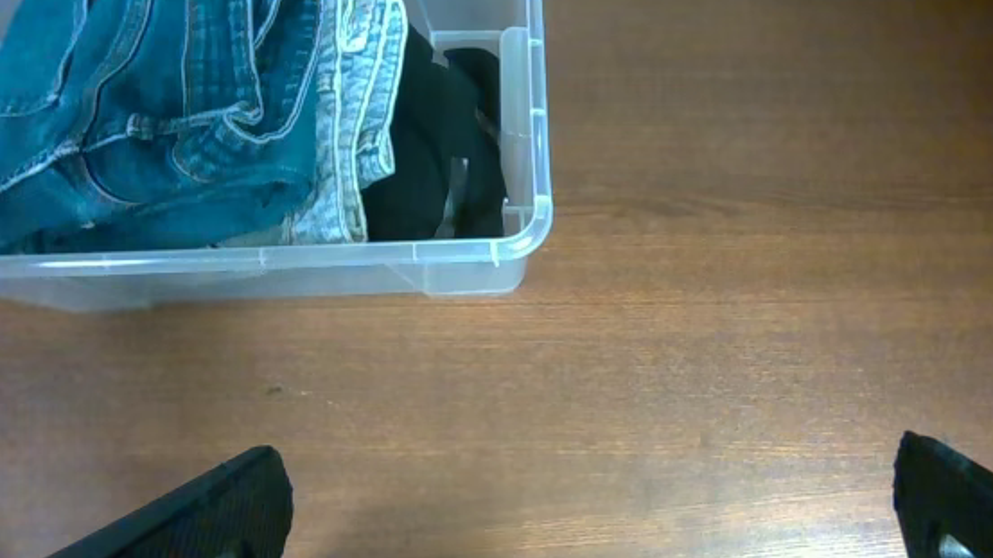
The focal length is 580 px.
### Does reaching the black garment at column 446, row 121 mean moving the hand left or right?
left

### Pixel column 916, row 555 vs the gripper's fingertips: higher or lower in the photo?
lower

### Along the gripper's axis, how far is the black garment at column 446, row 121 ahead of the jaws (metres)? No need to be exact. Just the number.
0.32

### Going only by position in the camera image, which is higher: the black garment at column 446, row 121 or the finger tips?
the black garment at column 446, row 121

